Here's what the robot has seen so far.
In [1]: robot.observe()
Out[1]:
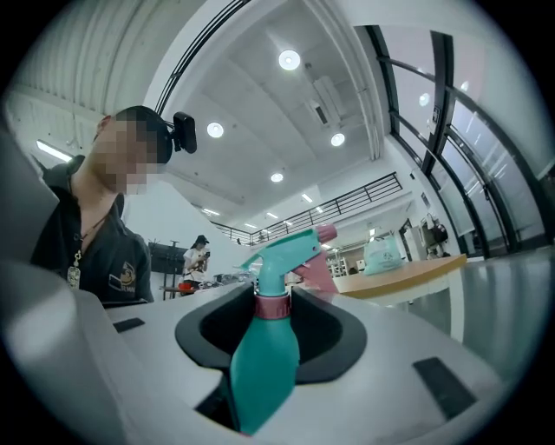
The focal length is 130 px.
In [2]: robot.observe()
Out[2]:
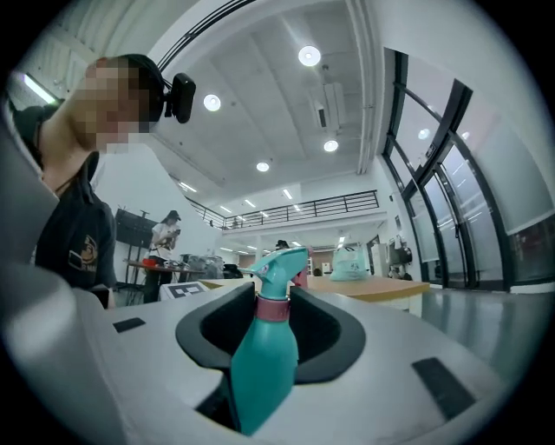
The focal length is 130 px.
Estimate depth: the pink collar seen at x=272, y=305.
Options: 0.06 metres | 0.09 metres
0.09 metres
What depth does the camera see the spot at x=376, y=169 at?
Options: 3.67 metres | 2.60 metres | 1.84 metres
3.67 metres
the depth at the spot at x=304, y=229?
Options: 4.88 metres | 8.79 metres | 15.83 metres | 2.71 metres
4.88 metres
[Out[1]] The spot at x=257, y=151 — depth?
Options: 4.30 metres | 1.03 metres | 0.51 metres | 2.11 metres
4.30 metres
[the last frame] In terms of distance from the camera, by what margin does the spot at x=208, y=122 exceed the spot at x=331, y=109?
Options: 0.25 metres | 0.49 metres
0.49 metres
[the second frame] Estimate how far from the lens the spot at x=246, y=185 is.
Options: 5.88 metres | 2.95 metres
5.88 metres
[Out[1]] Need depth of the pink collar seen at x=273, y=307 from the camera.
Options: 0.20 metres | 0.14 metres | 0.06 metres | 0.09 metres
0.09 metres
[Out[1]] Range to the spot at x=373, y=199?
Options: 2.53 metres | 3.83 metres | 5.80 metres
3.83 metres
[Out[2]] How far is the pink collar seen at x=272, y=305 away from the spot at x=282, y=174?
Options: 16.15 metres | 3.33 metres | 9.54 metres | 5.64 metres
5.64 metres
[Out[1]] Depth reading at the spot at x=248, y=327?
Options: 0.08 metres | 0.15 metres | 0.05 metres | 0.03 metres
0.08 metres
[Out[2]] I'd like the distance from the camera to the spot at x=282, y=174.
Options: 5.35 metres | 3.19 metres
5.35 metres
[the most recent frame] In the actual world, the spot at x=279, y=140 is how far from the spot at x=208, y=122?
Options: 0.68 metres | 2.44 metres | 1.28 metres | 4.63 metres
2.44 metres
